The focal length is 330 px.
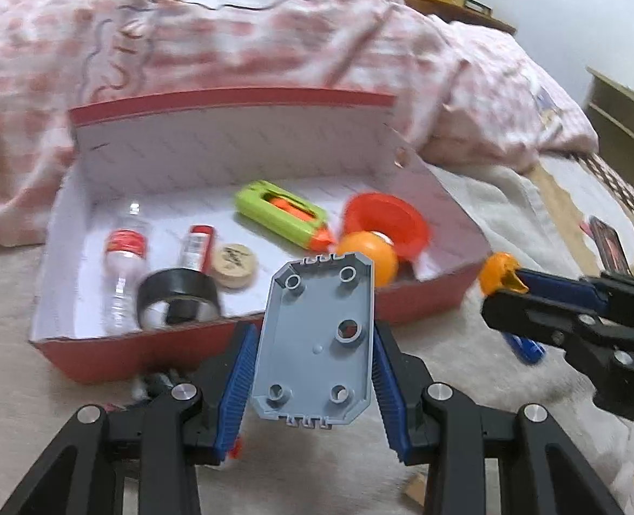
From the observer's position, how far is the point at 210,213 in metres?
0.25

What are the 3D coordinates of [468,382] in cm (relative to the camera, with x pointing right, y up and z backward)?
(10.0, -8.4, -19.4)

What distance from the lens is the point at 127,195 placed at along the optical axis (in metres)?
0.25

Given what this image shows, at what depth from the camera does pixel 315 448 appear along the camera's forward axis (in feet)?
0.51

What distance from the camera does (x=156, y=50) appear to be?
217 mm

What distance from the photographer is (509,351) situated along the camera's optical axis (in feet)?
0.70

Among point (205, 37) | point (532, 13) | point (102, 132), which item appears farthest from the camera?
point (532, 13)

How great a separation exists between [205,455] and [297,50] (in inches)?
12.02

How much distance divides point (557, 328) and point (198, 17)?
12.91 inches

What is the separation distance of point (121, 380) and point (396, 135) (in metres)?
0.29

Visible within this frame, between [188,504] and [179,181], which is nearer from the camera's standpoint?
[188,504]

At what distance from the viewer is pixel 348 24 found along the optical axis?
0.27 m

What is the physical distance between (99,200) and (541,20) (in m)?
2.47

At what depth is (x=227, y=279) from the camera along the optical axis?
20.5 centimetres

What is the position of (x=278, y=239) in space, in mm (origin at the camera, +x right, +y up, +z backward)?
(-28, 13, -246)

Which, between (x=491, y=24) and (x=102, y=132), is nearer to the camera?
(x=102, y=132)

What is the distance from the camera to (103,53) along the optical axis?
0.653ft

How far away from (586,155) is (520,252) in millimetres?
676

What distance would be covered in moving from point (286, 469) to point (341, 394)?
0.255 feet

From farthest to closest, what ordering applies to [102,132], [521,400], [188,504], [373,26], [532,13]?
[532,13], [373,26], [102,132], [521,400], [188,504]

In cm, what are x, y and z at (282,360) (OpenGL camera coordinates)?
(-1.2, -3.7, -11.6)

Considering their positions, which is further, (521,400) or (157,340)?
(521,400)

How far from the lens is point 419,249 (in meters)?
0.24
